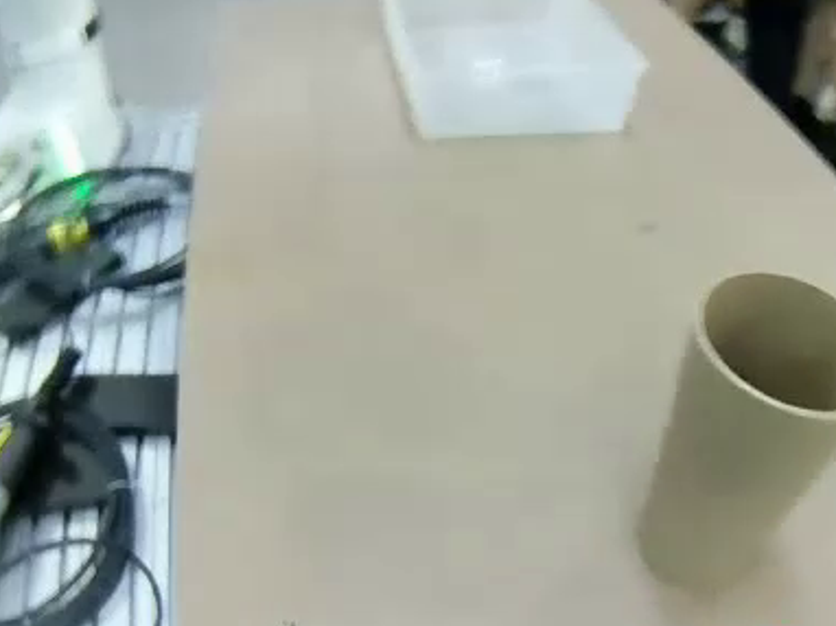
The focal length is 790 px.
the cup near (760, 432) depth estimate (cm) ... 30.1
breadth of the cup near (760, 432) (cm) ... 7.1
